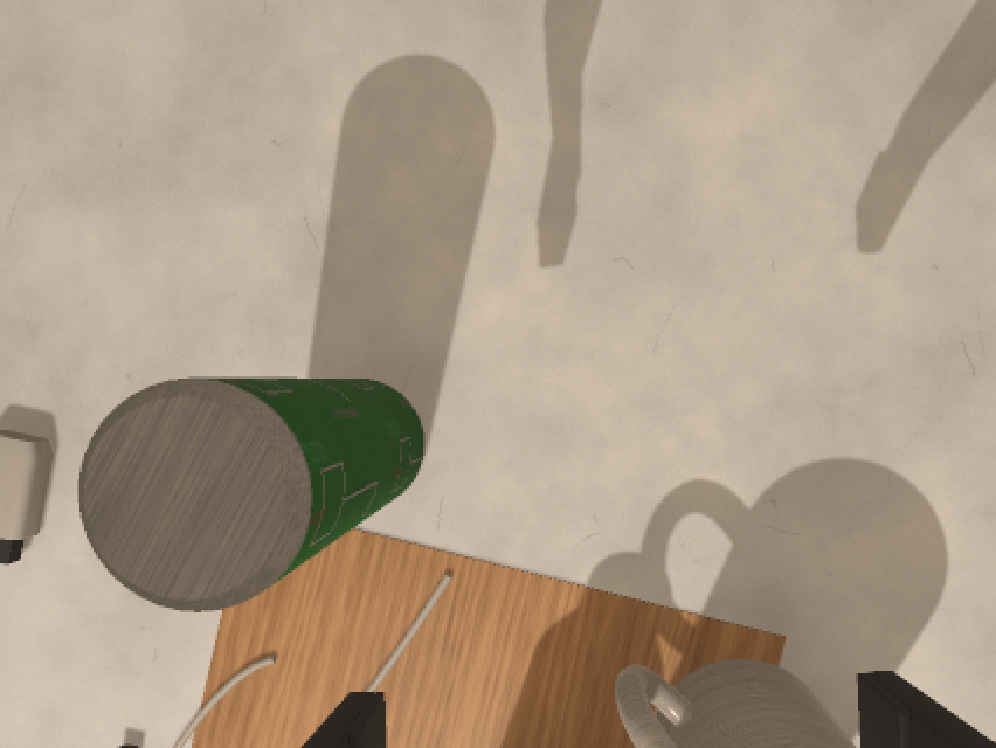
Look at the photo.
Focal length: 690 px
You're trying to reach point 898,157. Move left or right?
right
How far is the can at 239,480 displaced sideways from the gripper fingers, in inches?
3.3 left
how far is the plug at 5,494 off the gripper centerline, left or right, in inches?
9.2 left
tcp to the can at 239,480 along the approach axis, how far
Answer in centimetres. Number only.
0.5
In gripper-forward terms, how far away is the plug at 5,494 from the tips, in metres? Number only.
0.126
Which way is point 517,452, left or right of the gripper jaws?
left
